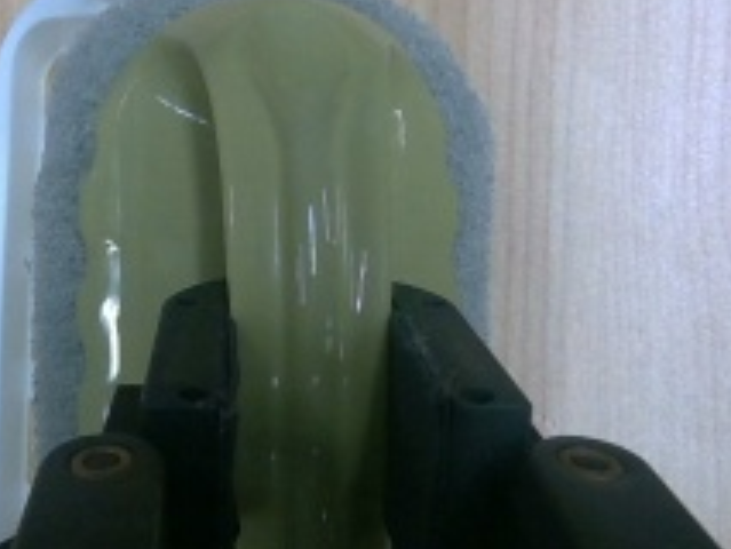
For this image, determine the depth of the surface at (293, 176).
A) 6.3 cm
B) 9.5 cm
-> B)
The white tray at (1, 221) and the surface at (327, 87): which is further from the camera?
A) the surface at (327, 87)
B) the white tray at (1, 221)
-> B)
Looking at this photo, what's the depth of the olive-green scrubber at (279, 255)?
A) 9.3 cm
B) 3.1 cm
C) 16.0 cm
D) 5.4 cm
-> A)
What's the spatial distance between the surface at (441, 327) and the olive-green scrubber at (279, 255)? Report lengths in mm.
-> 22 mm
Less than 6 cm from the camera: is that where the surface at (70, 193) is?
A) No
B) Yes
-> A)
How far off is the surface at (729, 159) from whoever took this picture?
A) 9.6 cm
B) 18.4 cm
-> B)
